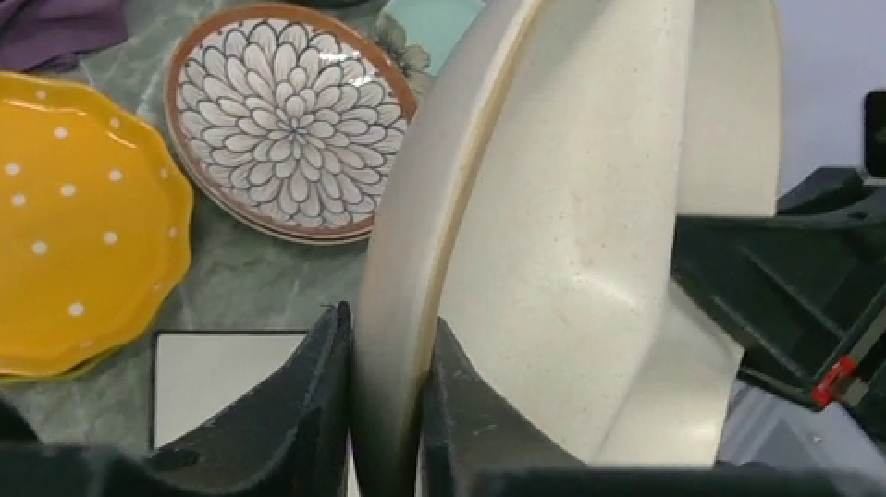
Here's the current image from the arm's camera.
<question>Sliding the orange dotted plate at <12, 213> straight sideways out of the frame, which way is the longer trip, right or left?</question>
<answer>Right</answer>
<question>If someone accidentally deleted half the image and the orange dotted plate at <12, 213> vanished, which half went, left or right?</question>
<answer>Left</answer>
